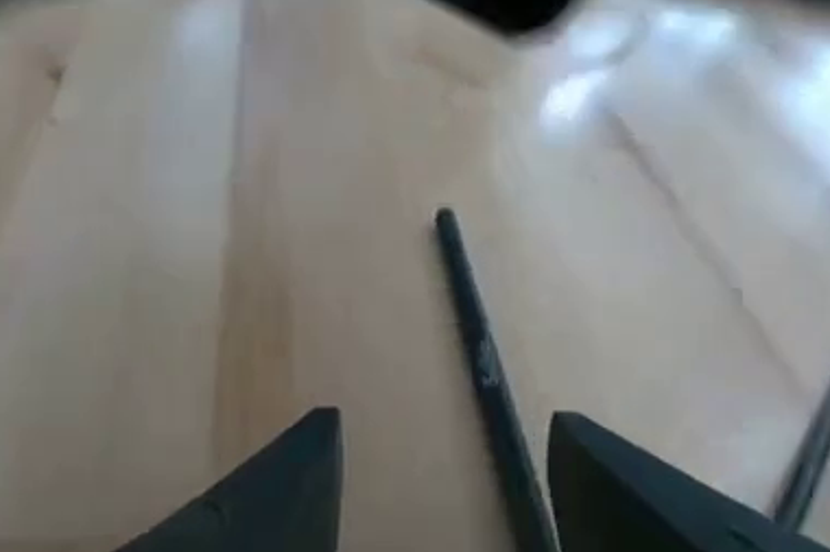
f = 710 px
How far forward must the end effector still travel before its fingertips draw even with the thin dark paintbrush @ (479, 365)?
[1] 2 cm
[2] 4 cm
[2] 4 cm
